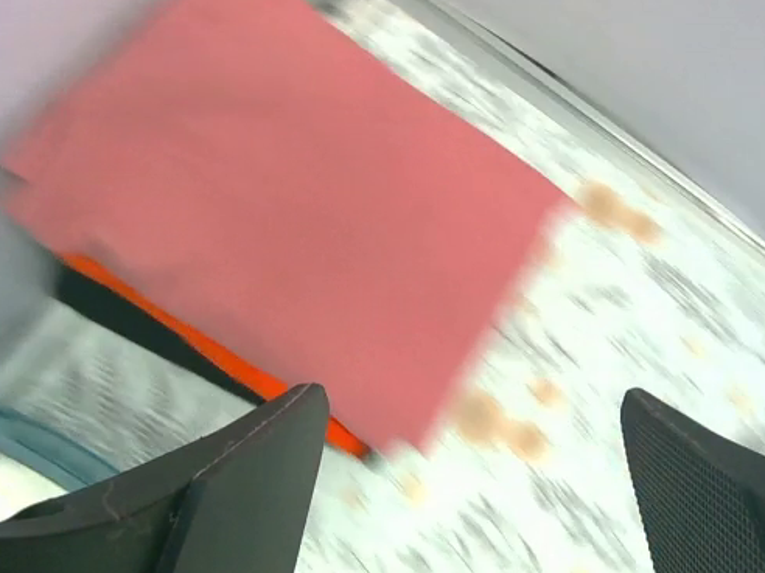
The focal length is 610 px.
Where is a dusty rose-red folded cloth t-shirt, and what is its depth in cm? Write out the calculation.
Position in the image: (285, 213)
Edges: (99, 63), (478, 349)
Size in pixels = sqrt((478 - 99)^2 + (349 - 63)^2) = 475 px
Real size ≈ 28.0 cm
Depth = focal length * real size / size in pixels = 610 * 28.0 / 475 = 36.0 cm
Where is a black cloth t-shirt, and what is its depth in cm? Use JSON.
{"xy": [137, 322], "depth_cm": 37.7}
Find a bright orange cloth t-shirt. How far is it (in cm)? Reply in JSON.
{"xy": [223, 356], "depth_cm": 36.4}
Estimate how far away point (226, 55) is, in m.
0.354
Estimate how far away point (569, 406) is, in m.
0.463
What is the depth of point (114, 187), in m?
0.328
